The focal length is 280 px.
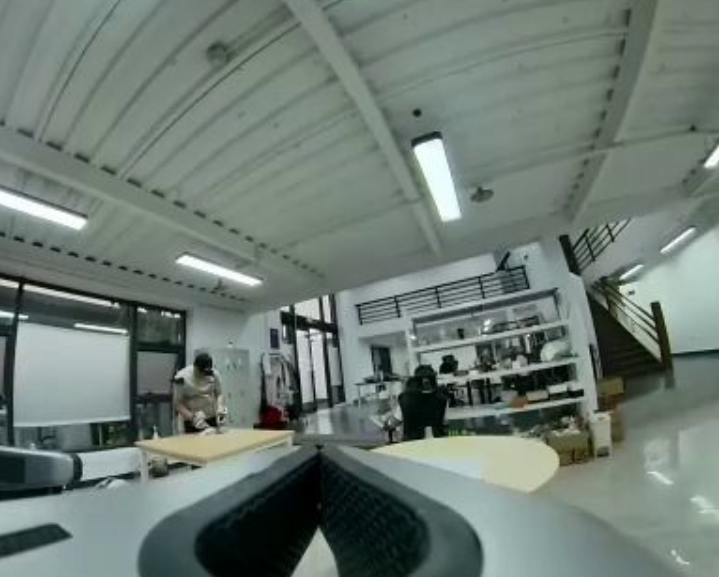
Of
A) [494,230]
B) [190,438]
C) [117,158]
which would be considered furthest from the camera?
[494,230]

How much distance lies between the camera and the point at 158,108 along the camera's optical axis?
4.403ft

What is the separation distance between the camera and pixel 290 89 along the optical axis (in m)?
1.503

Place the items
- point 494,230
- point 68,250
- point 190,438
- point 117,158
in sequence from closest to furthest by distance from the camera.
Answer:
point 117,158
point 190,438
point 68,250
point 494,230

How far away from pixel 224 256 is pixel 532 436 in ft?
14.240

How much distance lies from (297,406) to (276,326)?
1821 mm

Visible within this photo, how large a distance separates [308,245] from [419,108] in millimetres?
2159

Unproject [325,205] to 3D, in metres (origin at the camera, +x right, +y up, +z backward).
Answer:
(-0.330, 0.836, -2.780)

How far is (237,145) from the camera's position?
182.6 cm

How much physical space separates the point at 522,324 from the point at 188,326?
4885 millimetres

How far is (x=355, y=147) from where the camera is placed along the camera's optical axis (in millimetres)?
2090

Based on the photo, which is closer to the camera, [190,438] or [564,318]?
[190,438]

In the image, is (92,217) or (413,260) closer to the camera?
(92,217)

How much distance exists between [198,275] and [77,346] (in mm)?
1992

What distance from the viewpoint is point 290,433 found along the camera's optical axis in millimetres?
2275

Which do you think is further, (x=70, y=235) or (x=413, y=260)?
(x=413, y=260)

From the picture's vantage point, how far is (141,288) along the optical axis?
3342 millimetres

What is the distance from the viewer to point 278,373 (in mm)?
5306

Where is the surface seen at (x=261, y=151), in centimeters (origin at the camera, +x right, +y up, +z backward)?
(-71.1, 104.5, -193.9)

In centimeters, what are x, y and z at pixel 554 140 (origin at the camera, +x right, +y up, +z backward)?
(176.4, 132.7, -217.2)

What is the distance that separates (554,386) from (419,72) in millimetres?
3121

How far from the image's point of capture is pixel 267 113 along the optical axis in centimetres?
163.4

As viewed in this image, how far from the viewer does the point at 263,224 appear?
289.4cm
